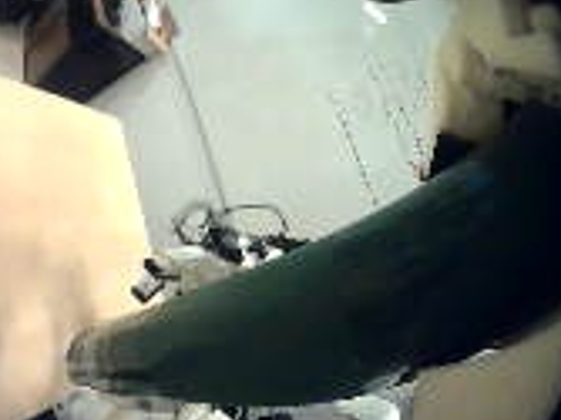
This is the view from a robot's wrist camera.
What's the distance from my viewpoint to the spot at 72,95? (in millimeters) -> I'd say 1138mm.
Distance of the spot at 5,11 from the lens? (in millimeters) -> Around 632mm.
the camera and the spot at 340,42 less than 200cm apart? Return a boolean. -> true
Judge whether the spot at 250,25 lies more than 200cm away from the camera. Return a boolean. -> false
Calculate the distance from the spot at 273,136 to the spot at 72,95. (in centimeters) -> Roughly 132.3cm.
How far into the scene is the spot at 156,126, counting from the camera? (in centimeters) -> I'd estimate 122.5cm.
